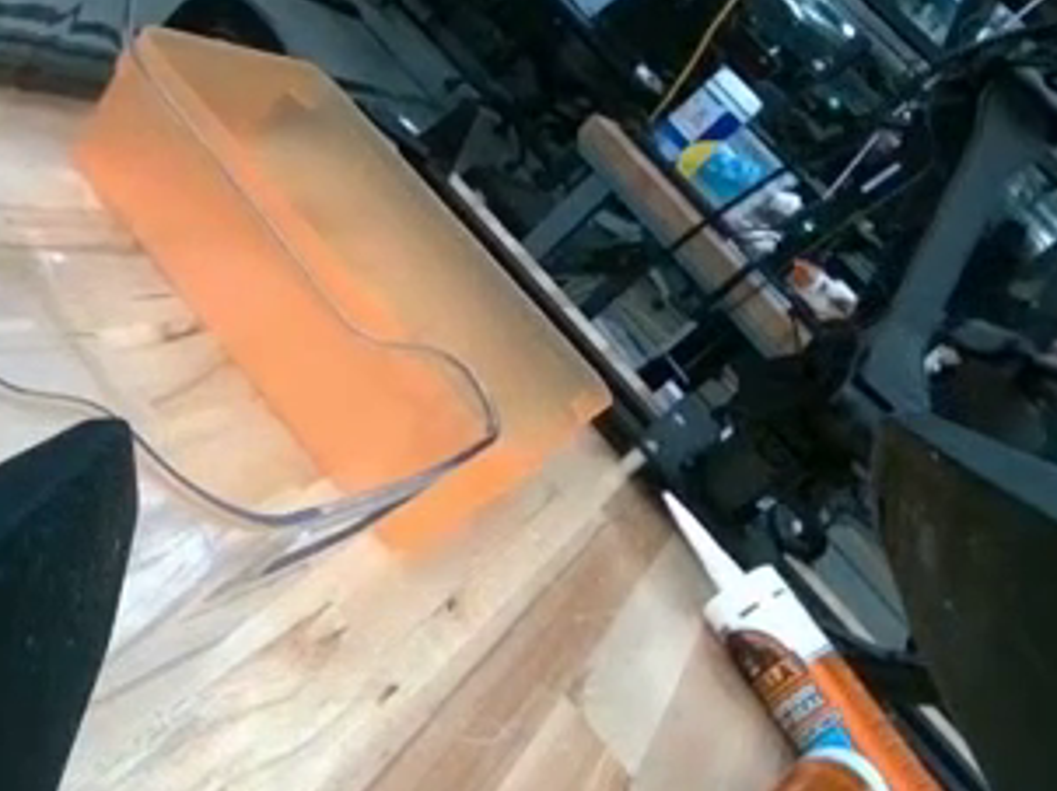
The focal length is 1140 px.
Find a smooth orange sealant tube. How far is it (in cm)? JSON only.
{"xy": [817, 726], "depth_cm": 62.3}
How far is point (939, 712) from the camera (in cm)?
77.1
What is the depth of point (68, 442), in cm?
9.8
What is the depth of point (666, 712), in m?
0.557
